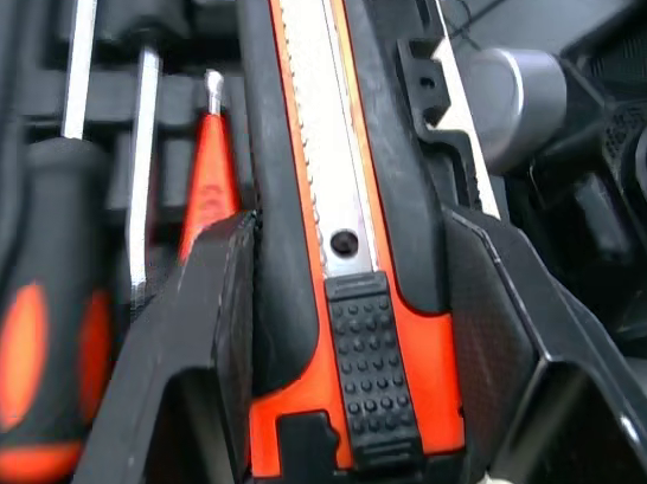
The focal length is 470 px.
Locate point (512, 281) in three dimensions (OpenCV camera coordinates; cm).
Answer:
(2.8, 0.6, 6.9)

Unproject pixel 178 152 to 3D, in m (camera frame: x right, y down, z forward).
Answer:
(-0.043, -0.027, 0.138)

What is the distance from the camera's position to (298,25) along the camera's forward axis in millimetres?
129

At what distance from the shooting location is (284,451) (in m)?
0.086

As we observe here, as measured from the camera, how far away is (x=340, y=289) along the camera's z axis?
0.319ft

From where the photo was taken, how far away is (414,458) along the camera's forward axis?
8.3cm

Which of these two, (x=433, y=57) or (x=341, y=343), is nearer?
(x=341, y=343)

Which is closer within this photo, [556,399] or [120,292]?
[556,399]

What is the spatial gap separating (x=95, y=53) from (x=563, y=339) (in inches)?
6.23

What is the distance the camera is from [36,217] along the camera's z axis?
4.84 inches

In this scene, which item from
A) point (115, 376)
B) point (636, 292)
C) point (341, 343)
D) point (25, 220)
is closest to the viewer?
point (115, 376)

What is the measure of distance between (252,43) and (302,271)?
7.2 cm

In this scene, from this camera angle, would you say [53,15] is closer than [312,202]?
No

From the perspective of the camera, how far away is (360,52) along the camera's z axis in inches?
4.90

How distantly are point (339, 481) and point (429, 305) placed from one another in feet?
0.123

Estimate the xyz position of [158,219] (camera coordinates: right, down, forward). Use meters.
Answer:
(-0.048, -0.007, 0.134)

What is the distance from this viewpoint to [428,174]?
0.365ft

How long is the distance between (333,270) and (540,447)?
0.050m

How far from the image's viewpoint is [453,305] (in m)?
0.093

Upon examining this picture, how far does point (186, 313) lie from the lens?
0.067 m

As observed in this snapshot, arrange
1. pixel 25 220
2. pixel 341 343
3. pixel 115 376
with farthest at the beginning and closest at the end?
pixel 25 220
pixel 341 343
pixel 115 376

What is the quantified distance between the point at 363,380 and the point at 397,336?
0.036ft

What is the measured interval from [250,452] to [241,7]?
0.397ft
